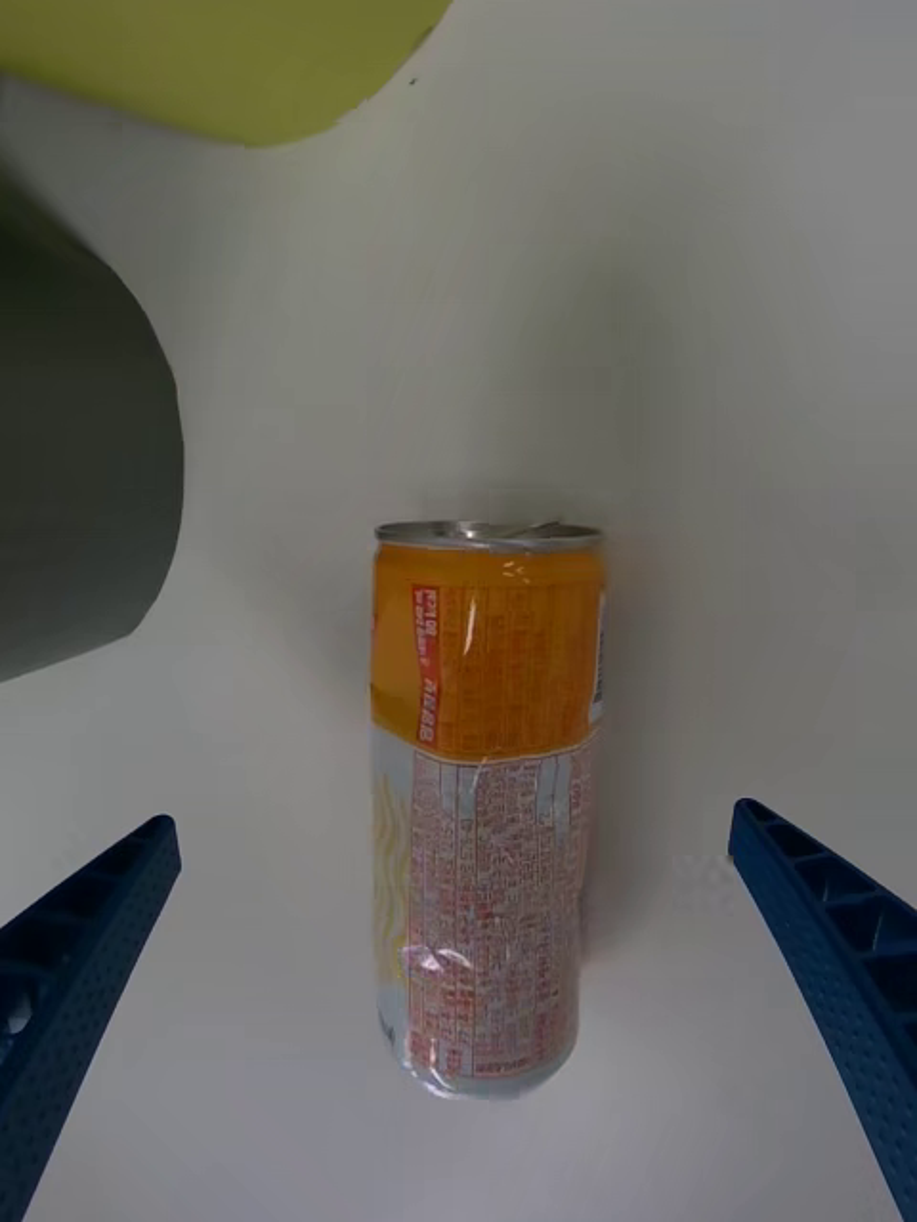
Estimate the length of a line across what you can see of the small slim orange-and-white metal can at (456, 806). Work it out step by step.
Physical size ≈ 5.0 cm
Opposite edges: (373, 803), (590, 811)
Apparent size = sqrt((590 - 373)^2 + (811 - 803)^2) = 217 px
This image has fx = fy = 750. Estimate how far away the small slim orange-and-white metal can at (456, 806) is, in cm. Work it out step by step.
Depth = focal length * physical size / apparent size = 750 * 5.0 / 217 = 17.3 cm
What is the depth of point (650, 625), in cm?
18.4
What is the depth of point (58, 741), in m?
0.324
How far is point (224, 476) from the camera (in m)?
0.248
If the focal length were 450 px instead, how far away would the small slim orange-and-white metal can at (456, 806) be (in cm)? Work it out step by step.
Depth = focal length * physical size / apparent size = 450 * 5.0 / 217 = 10.4 cm
